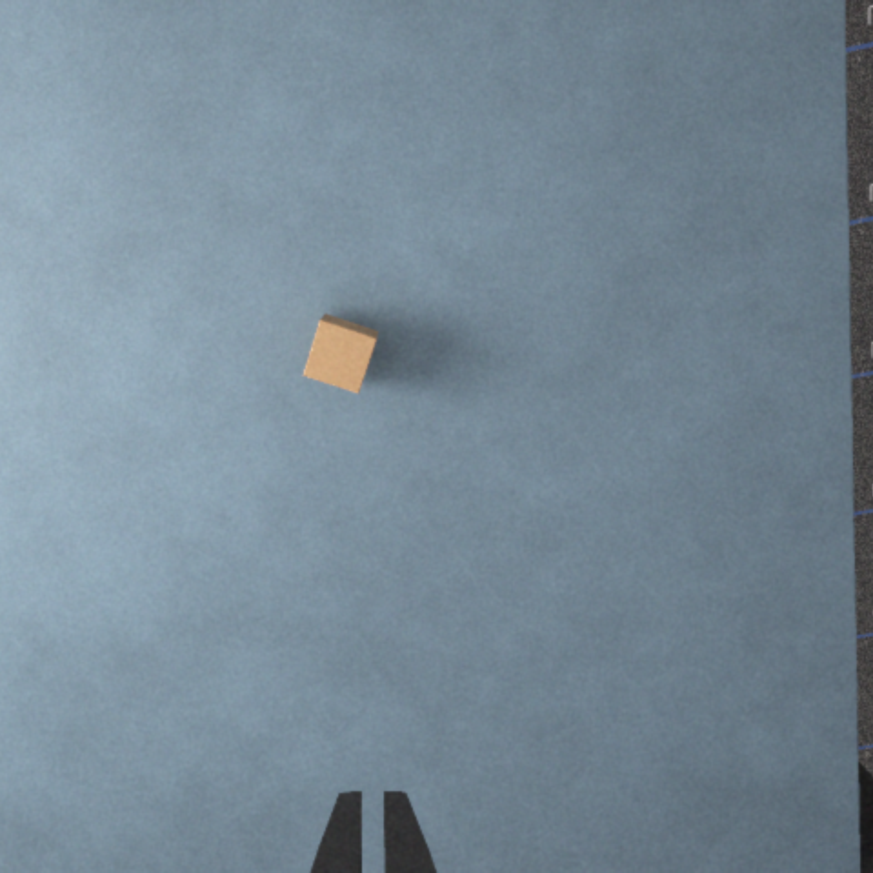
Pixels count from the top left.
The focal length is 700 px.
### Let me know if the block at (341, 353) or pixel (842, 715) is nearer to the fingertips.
the block at (341, 353)

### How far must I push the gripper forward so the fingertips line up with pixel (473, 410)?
0.267m

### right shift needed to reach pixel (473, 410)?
yes

